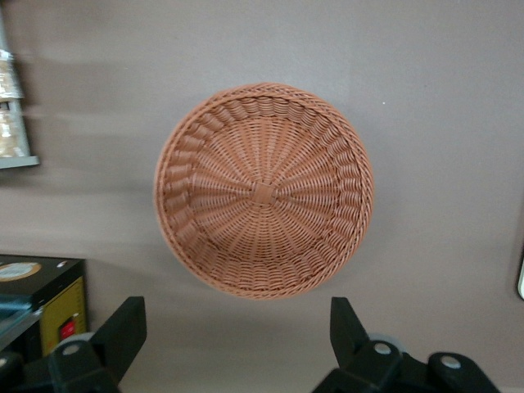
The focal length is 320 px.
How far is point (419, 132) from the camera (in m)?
0.459
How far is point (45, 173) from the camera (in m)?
0.472
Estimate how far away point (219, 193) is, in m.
0.465
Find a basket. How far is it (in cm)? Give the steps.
Position in the image: (264, 179)
Edges: (187, 268), (341, 114)
Size in the image = sqrt((341 - 187)^2 + (268 - 114)^2) = 218 px
Actual size: about 29.1 cm
Distance = focal length * actual size / size in the image = 320 * 29.1 / 218 = 42.7 cm
